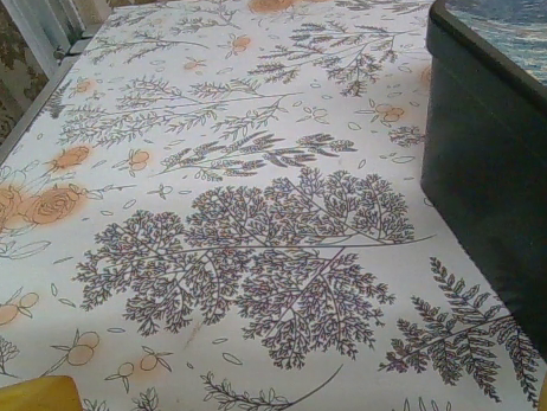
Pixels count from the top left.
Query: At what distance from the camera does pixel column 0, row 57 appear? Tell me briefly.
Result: Maybe 41 centimetres.
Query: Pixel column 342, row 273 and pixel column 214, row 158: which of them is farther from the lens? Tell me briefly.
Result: Pixel column 214, row 158, by depth.
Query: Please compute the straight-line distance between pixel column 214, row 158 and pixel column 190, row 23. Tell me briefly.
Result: Just about 18 centimetres.
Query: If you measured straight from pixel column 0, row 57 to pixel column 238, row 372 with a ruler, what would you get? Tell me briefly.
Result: About 37 centimetres apart.
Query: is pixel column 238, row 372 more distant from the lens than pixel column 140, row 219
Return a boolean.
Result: False
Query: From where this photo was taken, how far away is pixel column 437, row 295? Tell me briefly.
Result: It's 18 centimetres away.
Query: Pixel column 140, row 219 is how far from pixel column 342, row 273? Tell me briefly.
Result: Estimated: 11 centimetres.
